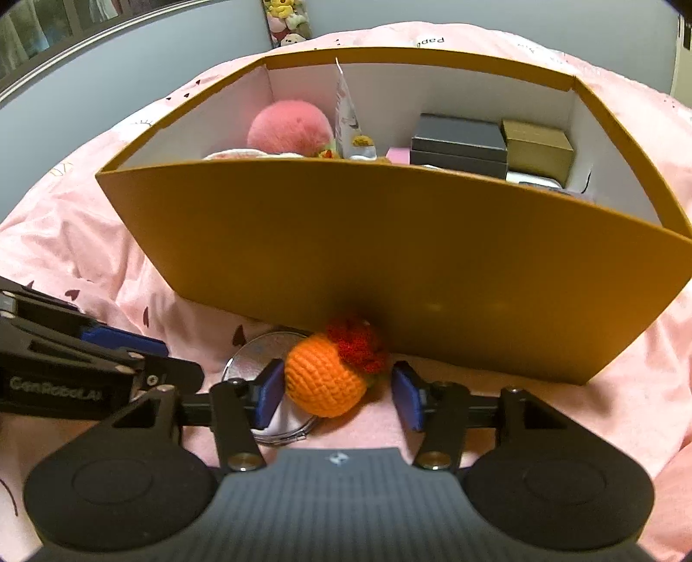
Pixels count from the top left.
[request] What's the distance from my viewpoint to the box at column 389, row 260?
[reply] ~12.1 centimeters
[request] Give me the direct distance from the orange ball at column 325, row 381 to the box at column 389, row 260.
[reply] ~5.5 centimeters
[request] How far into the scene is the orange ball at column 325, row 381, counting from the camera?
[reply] ~12.9 centimeters
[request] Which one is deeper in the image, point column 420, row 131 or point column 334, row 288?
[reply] Point column 420, row 131
